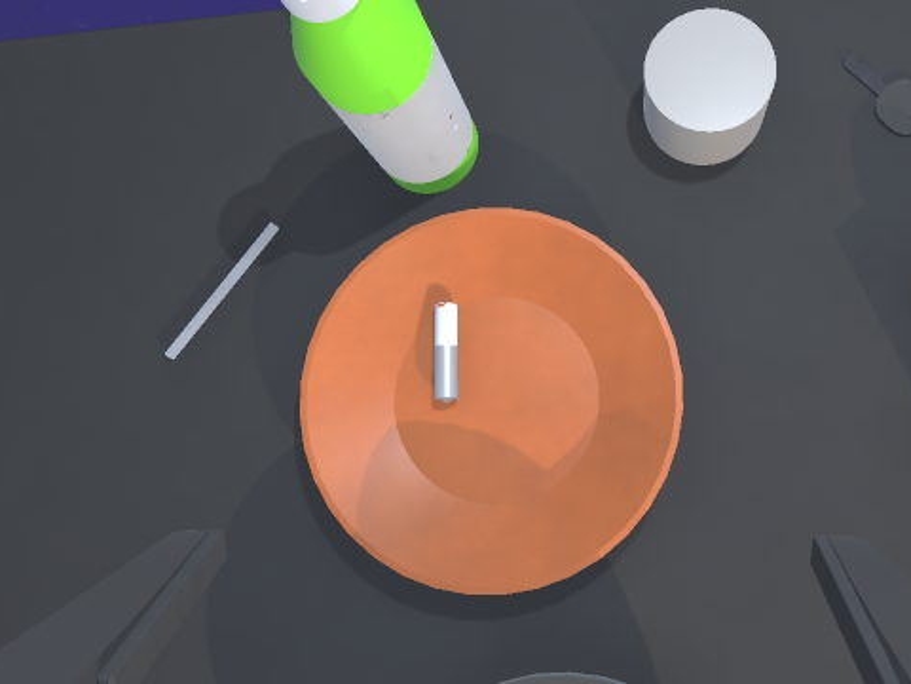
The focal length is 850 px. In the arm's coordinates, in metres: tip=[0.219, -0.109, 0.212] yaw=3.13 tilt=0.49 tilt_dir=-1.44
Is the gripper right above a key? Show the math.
Key: pixel (894, 99)
Where the gripper would land: (595, 501)
Offset right in the picture ≈ 0.140 m
Offset up in the picture ≈ 0.188 m
Picture right, in the arm's axes = (cos(yaw), sin(yaw)) = (cos(3.13), sin(3.13)) = (-1.000, 0.012)
Picture up, in the arm's axes = (-sin(yaw), cos(yaw)) = (-0.012, -1.000)
Move = offset right × picture right + offset up × picture up = 0.140 × (-1.000, 0.012) + 0.188 × (-0.012, -1.000) = (-0.142, -0.186) m
New position = tip + move = (0.219, -0.109) + (-0.142, -0.186) = (0.077, -0.295) m
Distance to move = √((-0.142)² + (-0.186)²) = 0.234 m
Lined up (within 0.02 m)? 0.234 ≥ 0.02, so no
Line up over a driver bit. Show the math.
Driver bit: pixel (221, 291)
Where the gripper would land: (595, 501)
Offset right in the picture ≈ -0.183 m
Offset up in the picture ≈ 0.098 m
Picture right, in the arm's axes = (cos(yaw), sin(yaw)) = (cos(3.13), sin(3.13)) = (-1.000, 0.012)
Picture up, in the arm's axes = (-sin(yaw), cos(yaw)) = (-0.012, -1.000)
Move = offset right × picture right + offset up × picture up = -0.183 × (-1.000, 0.012) + 0.098 × (-0.012, -1.000) = (0.182, -0.100) m
New position = tip + move = (0.219, -0.109) + (0.182, -0.100) = (0.401, -0.209) m
Distance to move = √(0.182² + (-0.100)²) = 0.208 m
Lined up already (within 0.02 m)? 0.208 ≥ 0.02, so no
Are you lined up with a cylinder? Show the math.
Cylinder: pixel (706, 86)
Where the gripper would land: (595, 501)
Offset right in the picture ≈ 0.050 m
Offset up in the picture ≈ 0.180 m
Picture right, in the arm's axes = (cos(yaw), sin(yaw)) = (cos(3.13), sin(3.13)) = (-1.000, 0.012)
Picture up, in the arm's axes = (-sin(yaw), cos(yaw)) = (-0.012, -1.000)
Move = offset right × picture right + offset up × picture up = 0.050 × (-1.000, 0.012) + 0.180 × (-0.012, -1.000) = (-0.052, -0.179) m
New position = tip + move = (0.219, -0.109) + (-0.052, -0.179) = (0.167, -0.288) m
Distance to move = √((-0.052)² + (-0.179)²) = 0.186 m
Lined up (within 0.02 m)? 0.186 ≥ 0.02, so no
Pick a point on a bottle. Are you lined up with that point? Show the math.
Bottle: pixel (388, 86)
Where the gripper would land: (595, 501)
Offset right in the picture ≈ -0.071 m
Offset up in the picture ≈ 0.150 m
Picture right, in the arm's axes = (cos(yaw), sin(yaw)) = (cos(3.13), sin(3.13)) = (-1.000, 0.012)
Picture up, in the arm's axes = (-sin(yaw), cos(yaw)) = (-0.012, -1.000)
Move = offset right × picture right + offset up × picture up = -0.071 × (-1.000, 0.012) + 0.150 × (-0.012, -1.000) = (0.069, -0.151) m
New position = tip + move = (0.219, -0.109) + (0.069, -0.151) = (0.288, -0.260) m
Distance to move = √(0.069² + (-0.151)²) = 0.166 m
Lined up (within 0.02 m)? 0.166 ≥ 0.02, so no
